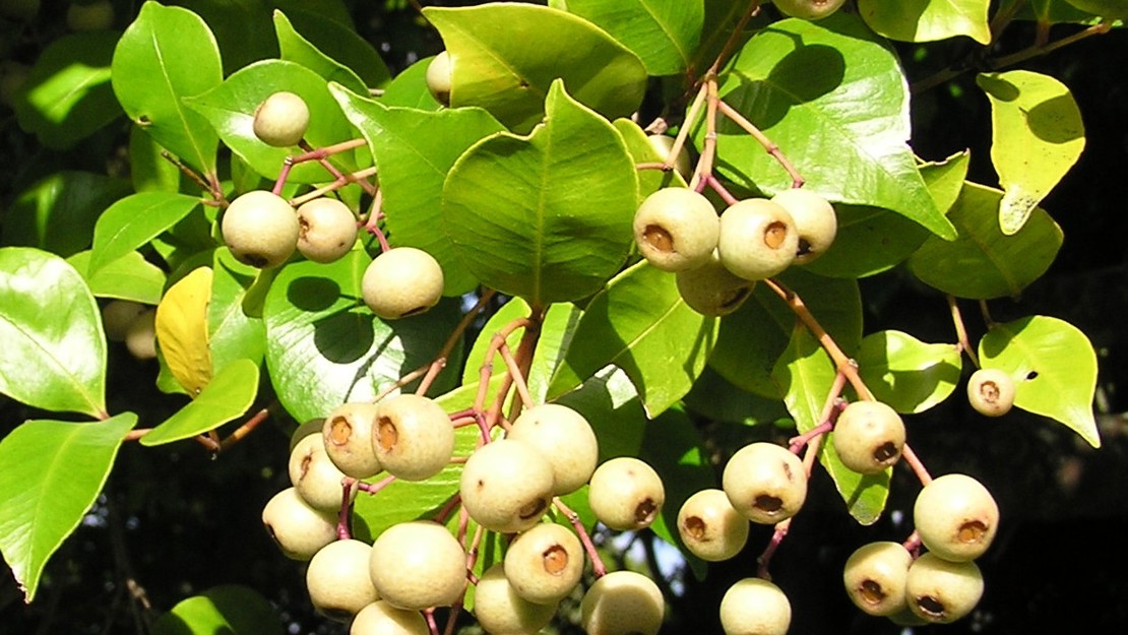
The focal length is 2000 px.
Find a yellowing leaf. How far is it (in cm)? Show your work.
Location: (1029, 139)
Edge pixels: (1021, 228), (1034, 72)
Apparent size = √((1034 − 1021)² + (228 − 72)²) = 157 px
True size ≈ 3.0 cm
Depth = focal length × true size / apparent size = 2000 × 3.0 / 157 = 38.2 cm
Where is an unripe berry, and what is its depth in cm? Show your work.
Location: (506, 485)
Edge pixels: (495, 530), (518, 441)
Apparent size = √((518 − 495)² + (530 − 441)²) = 92 px
True size ≈ 1.5 cm
Depth = focal length × true size / apparent size = 2000 × 1.5 / 92 = 32.6 cm
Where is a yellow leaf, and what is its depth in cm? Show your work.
Location: (186, 329)
Edge pixels: (186, 275), (188, 392)
Apparent size = √((188 − 186)² + (392 − 275)²) = 117 px
True size ≈ 2.5 cm
Depth = focal length × true size / apparent size = 2000 × 2.5 / 117 = 42.7 cm
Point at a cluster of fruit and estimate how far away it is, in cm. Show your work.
Location: (321, 227)
Edge pixels: (254, 130), (426, 310)
Apparent size = √((426 − 254)² + (310 − 130)²) = 249 px
True size ≈ 4.6 cm
Depth = focal length × true size / apparent size = 2000 × 4.6 / 249 = 36.9 cm
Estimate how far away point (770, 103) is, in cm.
37.6
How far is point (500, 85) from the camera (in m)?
0.370
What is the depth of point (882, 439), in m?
0.341
